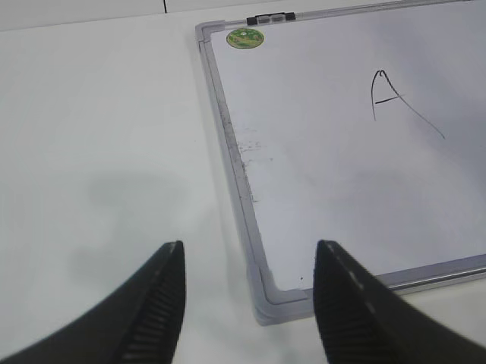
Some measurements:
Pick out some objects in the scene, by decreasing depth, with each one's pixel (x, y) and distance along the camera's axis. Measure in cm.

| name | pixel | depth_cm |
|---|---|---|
| green oval sticker | [241, 38] | 55.2 |
| whiteboard with gray frame | [362, 129] | 42.8 |

